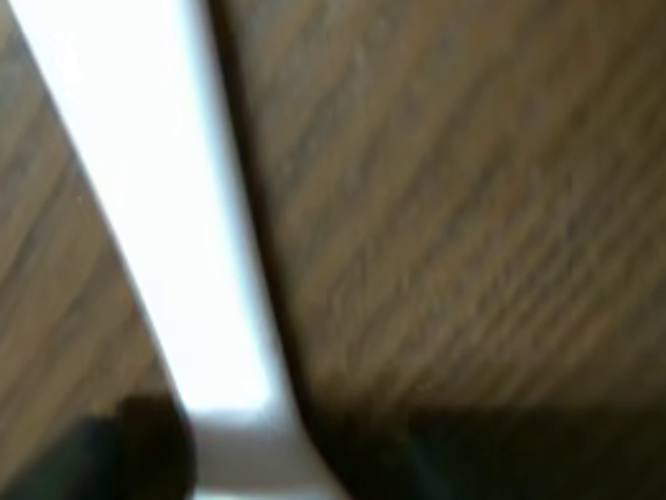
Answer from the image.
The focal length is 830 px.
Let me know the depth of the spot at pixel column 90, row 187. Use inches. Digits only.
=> 3.4
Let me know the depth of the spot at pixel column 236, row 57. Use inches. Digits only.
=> 3.2
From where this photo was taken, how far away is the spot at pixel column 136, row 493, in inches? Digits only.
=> 4.1
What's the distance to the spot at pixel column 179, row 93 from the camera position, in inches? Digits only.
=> 3.2
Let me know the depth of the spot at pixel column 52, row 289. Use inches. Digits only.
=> 3.6
